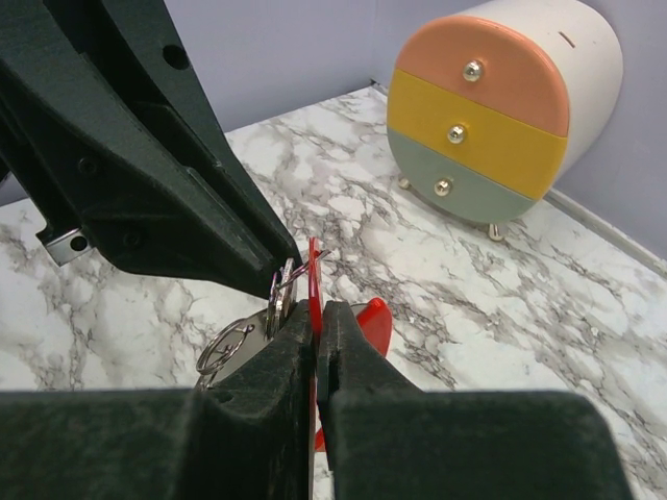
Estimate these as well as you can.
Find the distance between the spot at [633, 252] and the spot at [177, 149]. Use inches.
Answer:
24.6 inches
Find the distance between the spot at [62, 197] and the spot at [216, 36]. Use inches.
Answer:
24.5 inches
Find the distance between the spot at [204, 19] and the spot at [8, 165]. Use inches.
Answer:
24.2 inches
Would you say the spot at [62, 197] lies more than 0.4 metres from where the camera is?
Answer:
no
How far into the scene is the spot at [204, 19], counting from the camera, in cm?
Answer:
67.5 centimetres
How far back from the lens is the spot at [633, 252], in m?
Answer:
0.581 metres
